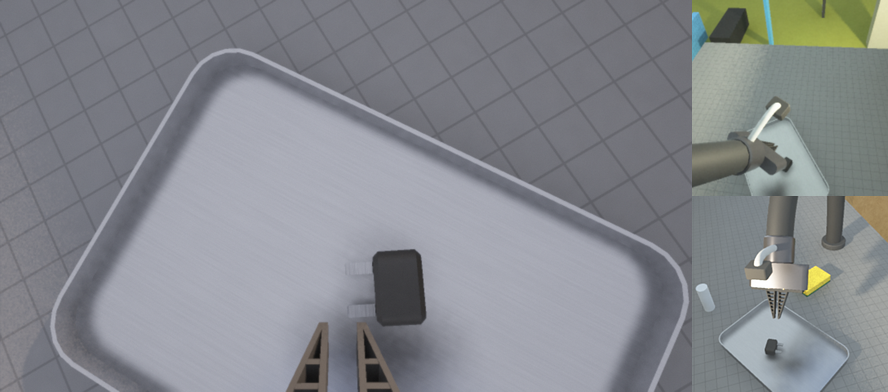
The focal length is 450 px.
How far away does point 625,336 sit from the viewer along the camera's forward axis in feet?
0.772

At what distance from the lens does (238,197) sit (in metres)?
0.265

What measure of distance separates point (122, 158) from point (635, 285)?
30.6 cm

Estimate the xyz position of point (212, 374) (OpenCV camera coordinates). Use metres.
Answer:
(-0.075, 0.100, 0.250)

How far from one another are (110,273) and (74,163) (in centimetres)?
7.6

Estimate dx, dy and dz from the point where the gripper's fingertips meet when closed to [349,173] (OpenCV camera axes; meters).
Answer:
(0.003, -0.055, 0.129)

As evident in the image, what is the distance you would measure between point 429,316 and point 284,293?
82 mm

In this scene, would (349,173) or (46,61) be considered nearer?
(349,173)

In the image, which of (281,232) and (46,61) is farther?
(46,61)

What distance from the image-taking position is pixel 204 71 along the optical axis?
0.268m

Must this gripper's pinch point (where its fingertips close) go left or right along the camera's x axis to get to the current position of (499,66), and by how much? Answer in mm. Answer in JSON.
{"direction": "right", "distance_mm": 93}

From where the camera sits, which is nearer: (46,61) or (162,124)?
(162,124)

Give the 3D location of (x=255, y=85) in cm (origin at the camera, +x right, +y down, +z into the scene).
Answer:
(-5.6, -6.8, 27.6)

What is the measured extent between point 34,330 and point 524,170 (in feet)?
0.994

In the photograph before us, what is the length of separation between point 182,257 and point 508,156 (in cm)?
19.8

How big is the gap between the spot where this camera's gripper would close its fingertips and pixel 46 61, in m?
0.285

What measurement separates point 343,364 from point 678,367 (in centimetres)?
17.6

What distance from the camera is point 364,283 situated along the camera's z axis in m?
0.251

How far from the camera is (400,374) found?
0.792 ft

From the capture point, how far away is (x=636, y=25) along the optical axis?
0.265 metres

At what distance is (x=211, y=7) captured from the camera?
0.952ft

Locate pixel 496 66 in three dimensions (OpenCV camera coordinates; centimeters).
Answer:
(9.0, -7.8, 26.8)

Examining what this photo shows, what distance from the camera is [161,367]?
253mm

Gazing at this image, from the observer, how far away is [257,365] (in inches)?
9.79
